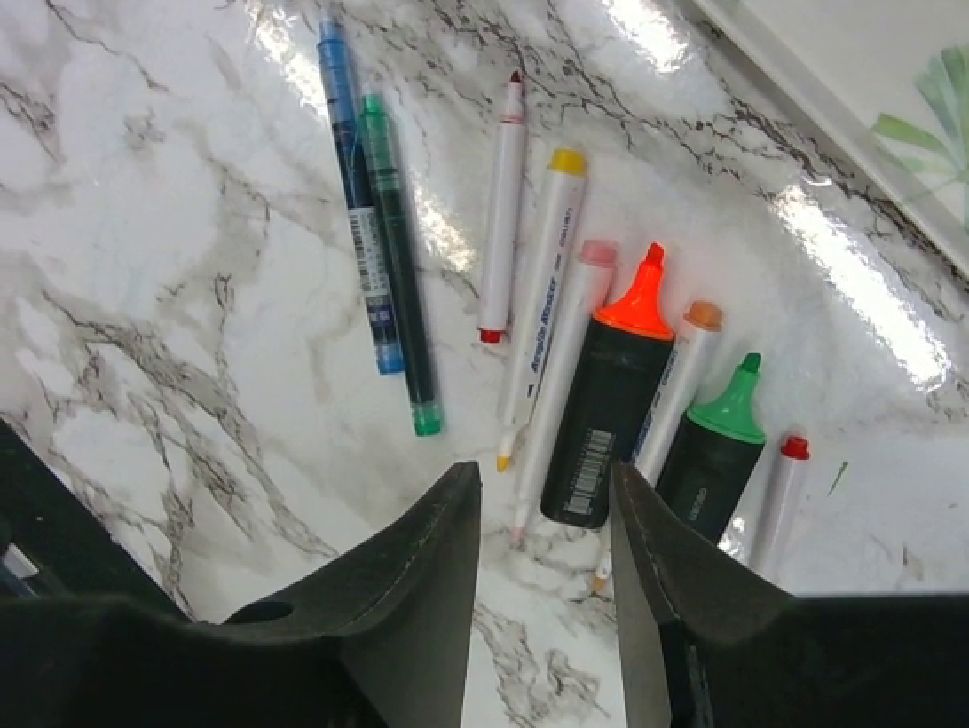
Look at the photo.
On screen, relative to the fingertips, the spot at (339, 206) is higher.
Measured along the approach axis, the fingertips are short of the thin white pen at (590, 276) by 0.089 m.
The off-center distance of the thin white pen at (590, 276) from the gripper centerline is 0.012 m to the right.
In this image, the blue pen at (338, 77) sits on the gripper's left.
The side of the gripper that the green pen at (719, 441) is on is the right.
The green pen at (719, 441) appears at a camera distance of 0.224 m.
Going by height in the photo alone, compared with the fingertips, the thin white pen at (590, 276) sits higher.
